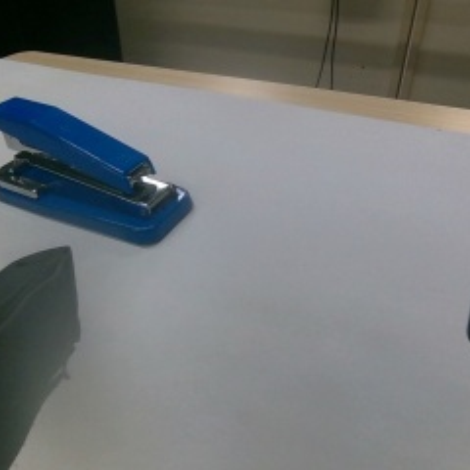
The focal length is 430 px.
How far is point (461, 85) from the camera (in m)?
1.30
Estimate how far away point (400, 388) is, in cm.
16.7
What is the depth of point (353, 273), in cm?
21.7
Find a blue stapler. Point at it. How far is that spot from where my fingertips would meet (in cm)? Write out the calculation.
Where the fingertips would meet: pixel (268, 259), depth ≈ 11.2 cm
Blue stapler: pixel (77, 179), depth ≈ 25.6 cm
Ahead = object depth - fingertip depth = 25.6 - 11.2 = 14.4 cm
Right of the fingertips ≈ -10.3 cm
Down from the fingertips ≈ -4.0 cm
Straight-line distance = sqrt(ahead^2 + right^2 + down^2) = sqrt(14.4^2 + (-10.3)^2 + (-4.0)^2) = 18.2 cm
